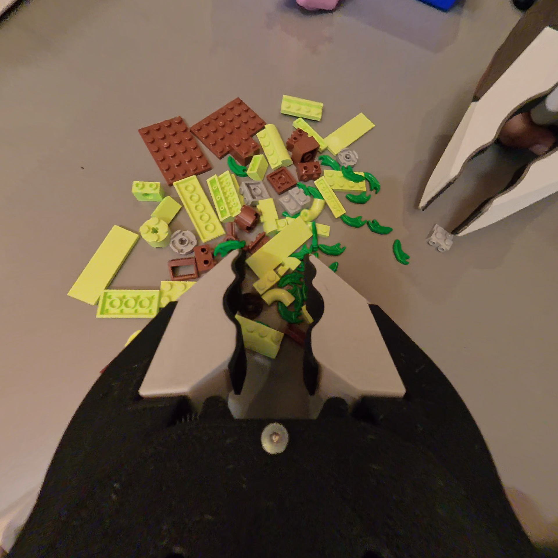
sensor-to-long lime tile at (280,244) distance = 154 mm
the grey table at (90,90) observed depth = 170 mm
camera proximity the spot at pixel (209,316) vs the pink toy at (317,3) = The spot at pixel (209,316)
